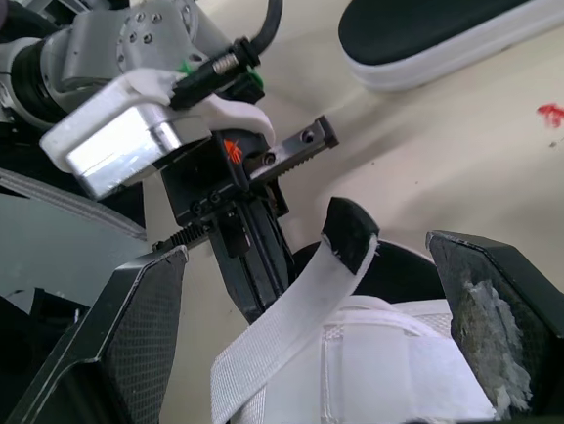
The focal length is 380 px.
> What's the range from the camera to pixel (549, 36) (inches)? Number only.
7.7
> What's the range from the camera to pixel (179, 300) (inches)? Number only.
3.9
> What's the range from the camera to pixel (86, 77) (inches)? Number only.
8.4
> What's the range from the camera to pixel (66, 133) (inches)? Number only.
4.9
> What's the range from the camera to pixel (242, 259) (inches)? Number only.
7.0
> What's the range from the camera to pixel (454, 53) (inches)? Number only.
8.2
